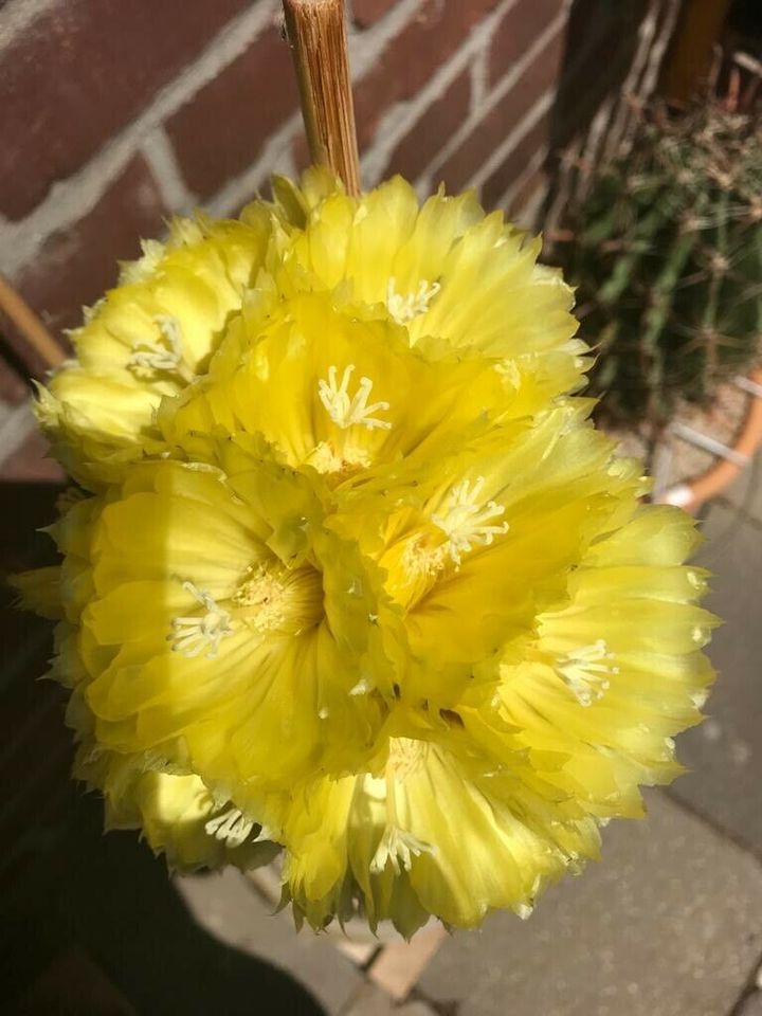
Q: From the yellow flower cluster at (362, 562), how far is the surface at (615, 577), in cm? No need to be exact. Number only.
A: 6
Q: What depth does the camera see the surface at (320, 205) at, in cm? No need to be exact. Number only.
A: 29
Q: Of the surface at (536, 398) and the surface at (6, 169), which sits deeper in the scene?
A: surface at (6, 169)
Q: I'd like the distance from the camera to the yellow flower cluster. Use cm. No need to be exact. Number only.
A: 26
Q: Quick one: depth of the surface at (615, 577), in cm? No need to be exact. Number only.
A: 29
